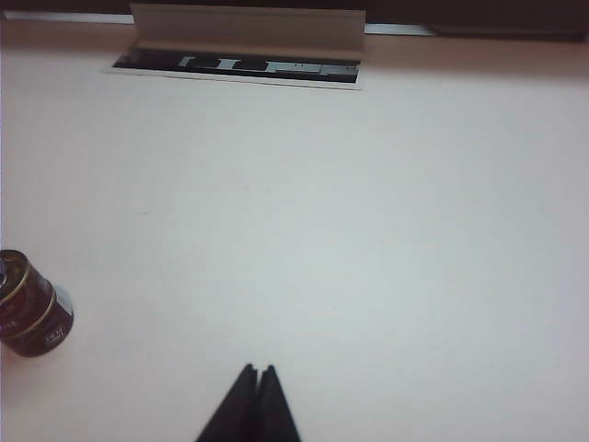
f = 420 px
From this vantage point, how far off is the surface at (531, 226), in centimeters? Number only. 39.0
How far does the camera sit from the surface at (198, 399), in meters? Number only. 0.307
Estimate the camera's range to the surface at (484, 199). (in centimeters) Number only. 41.6
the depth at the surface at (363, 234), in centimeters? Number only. 39.8
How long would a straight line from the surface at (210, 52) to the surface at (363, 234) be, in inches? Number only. 16.9
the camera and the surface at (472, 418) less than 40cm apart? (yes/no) yes
